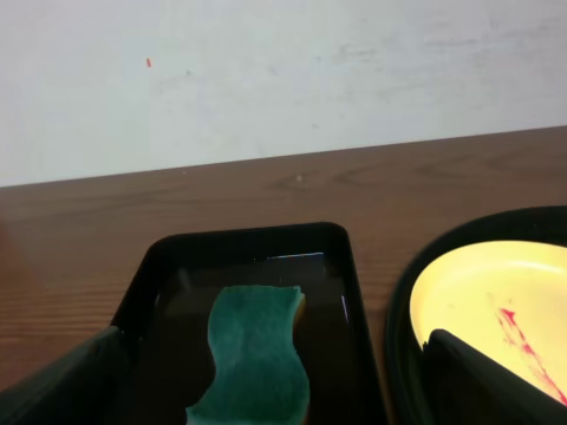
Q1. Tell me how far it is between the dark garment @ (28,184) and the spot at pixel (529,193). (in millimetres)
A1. not in frame

